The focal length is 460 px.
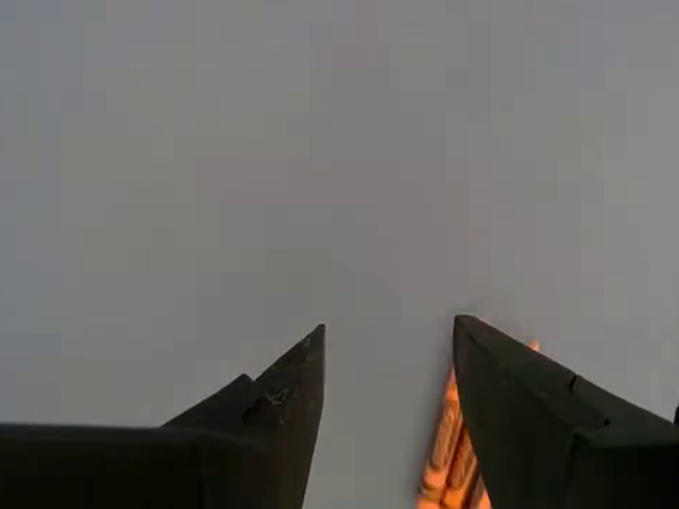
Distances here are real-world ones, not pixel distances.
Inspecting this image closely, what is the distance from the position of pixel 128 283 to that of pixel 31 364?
0.148ft

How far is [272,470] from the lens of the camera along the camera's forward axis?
0.06 m

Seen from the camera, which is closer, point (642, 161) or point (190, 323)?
point (190, 323)

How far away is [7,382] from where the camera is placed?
0.16 meters

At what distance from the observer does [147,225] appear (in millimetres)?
166

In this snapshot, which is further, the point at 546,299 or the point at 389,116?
the point at 546,299

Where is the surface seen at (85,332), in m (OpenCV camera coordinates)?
(-0.094, 0.029, 0.166)

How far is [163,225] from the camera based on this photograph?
0.549 ft

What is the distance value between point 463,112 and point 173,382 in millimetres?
155

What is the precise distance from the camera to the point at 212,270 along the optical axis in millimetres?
172

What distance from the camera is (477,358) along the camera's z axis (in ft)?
0.28

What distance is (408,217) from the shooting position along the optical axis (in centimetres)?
18.4

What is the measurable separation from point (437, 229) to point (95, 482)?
0.539ft

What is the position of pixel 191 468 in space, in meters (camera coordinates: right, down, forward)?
(-0.013, 0.018, 0.039)

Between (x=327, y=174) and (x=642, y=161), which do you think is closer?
(x=327, y=174)

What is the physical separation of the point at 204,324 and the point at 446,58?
13.9 cm

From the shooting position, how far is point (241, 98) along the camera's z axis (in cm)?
16.7

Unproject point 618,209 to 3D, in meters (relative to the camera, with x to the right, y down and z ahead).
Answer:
(0.123, -0.020, 0.200)

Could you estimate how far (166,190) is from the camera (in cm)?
16.6

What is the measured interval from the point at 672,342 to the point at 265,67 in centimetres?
21.9

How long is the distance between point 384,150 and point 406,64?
0.03 m
